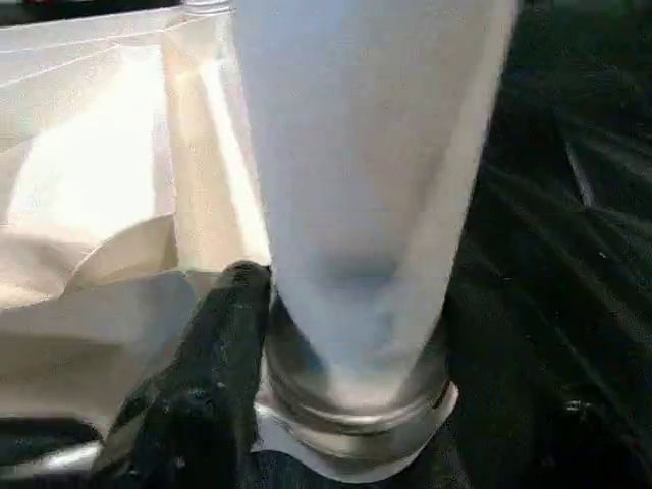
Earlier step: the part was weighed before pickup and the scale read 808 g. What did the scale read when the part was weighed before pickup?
808 g
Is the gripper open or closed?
It's hard to tell from this view, because the dark finger-like shapes are partly hidden at the bottom of the picture.
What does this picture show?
A close-up of a pale, smooth, tapering object with a shiny rounded metallic-looking end, with black shapes around it and bright cream-coloured surfaces to the left.
How far back from the lens is the point at 313,406, in centimeters?
about 10.4 cm
Under 70 cm from the camera, the point at 82,195?
yes
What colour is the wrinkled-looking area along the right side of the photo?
It is black.
If I'm looking through this camera, how far away is the spot at 357,409, in centimeters?
about 10.3 cm
